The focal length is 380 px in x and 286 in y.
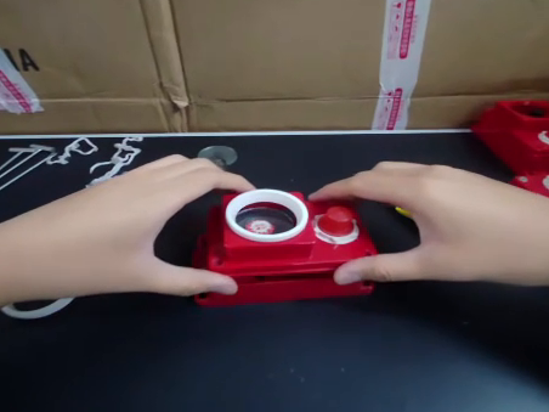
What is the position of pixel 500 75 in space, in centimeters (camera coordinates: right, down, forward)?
(26.8, -20.2, 41.9)

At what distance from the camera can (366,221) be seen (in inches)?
11.96

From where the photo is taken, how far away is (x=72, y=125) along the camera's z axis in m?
0.453

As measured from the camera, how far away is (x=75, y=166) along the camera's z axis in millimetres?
405

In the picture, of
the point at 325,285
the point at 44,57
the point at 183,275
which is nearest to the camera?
the point at 183,275

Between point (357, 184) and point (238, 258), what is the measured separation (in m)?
0.098

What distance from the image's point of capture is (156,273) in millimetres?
228

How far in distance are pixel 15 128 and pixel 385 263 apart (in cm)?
47.5

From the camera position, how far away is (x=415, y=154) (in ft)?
1.724

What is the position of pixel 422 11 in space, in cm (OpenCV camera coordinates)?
(15.2, -25.9, 34.1)

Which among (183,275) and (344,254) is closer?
(183,275)

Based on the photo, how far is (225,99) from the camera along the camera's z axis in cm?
42.8

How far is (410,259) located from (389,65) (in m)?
0.298

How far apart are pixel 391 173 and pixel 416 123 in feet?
0.903

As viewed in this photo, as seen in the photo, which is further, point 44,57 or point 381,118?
point 381,118

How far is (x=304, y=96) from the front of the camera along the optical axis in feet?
1.392

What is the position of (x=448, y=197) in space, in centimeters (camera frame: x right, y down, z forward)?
(9.8, -0.8, 21.9)

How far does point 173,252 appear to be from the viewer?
294 millimetres

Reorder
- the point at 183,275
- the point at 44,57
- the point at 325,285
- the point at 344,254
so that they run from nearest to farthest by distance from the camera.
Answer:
the point at 183,275
the point at 344,254
the point at 325,285
the point at 44,57

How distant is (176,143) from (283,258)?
27.5 centimetres

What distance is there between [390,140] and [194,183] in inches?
13.97

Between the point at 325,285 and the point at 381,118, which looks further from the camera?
the point at 381,118

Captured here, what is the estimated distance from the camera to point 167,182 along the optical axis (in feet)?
0.766
